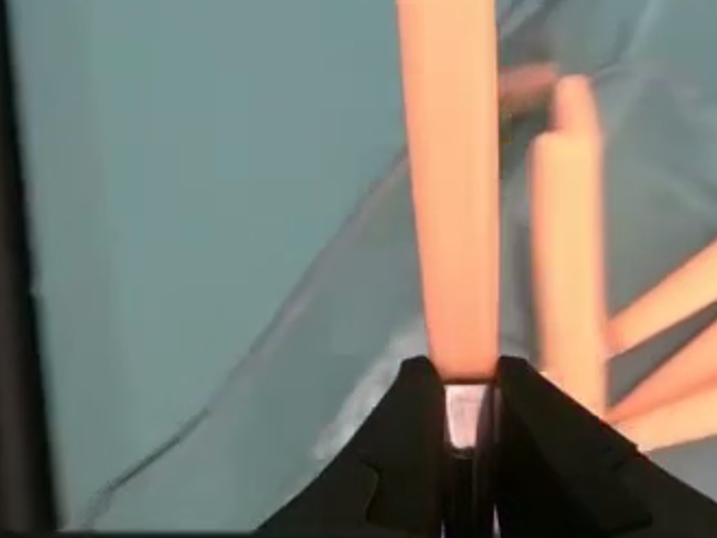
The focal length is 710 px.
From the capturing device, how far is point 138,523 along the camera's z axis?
236mm

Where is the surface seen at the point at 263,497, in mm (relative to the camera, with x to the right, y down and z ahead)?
(-31, 74, 232)

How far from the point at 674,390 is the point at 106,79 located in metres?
0.235

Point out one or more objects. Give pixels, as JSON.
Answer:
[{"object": "orange-handled utensil", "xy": [449, 108]}]

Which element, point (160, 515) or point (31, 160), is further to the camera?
point (31, 160)

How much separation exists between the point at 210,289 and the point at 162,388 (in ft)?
0.123

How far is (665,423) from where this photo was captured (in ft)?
0.639

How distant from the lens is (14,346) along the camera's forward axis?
0.245 metres

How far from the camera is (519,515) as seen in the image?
0.265 feet

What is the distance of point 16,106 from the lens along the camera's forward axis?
0.285m

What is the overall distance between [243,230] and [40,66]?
0.373 feet

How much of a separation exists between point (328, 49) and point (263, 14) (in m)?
0.032

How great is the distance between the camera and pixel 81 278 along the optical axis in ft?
0.856

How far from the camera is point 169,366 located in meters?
0.248

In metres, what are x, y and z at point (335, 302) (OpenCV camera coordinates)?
(-0.008, 0.012, 0.246)

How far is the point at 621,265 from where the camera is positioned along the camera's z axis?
233 mm

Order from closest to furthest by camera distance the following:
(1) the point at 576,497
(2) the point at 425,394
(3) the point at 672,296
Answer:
(1) the point at 576,497, (2) the point at 425,394, (3) the point at 672,296

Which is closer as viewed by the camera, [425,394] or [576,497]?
[576,497]
